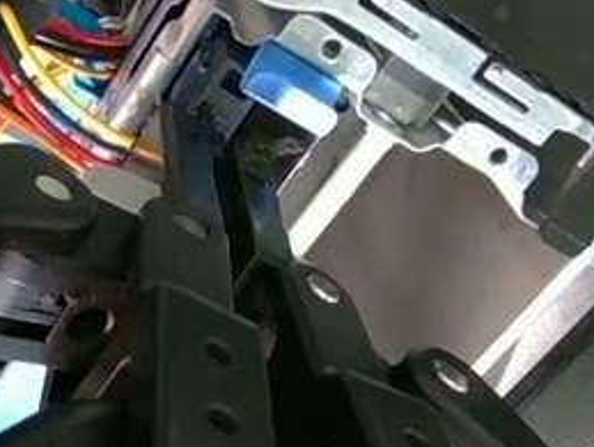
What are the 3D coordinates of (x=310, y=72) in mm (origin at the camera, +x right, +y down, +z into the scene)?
(2, -25, 154)

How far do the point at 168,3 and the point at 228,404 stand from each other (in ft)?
0.372

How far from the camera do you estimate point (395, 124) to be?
0.162 metres

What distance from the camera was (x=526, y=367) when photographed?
0.572 feet

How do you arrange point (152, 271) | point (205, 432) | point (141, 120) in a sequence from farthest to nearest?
point (141, 120) → point (152, 271) → point (205, 432)

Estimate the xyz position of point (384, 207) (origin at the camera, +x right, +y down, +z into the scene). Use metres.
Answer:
(0.026, -0.005, 0.296)

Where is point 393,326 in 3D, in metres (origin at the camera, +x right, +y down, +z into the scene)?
(0.025, 0.028, 0.254)

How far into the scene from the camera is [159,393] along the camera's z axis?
0.082 metres

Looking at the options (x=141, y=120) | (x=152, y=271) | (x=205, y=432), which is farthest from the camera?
(x=141, y=120)

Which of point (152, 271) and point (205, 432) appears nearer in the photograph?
point (205, 432)

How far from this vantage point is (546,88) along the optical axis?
0.149 metres

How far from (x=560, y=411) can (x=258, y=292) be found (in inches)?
2.86

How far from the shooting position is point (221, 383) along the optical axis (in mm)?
88

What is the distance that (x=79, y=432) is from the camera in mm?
80

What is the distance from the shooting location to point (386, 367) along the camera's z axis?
0.409 feet

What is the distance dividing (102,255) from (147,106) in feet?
0.207

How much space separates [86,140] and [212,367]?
0.293 feet

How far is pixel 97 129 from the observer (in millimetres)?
168

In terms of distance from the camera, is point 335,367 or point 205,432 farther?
point 335,367

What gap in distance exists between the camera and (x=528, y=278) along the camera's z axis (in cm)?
18.1

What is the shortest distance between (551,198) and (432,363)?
49 mm

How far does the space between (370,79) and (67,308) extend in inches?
2.82

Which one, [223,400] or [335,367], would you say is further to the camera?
[335,367]
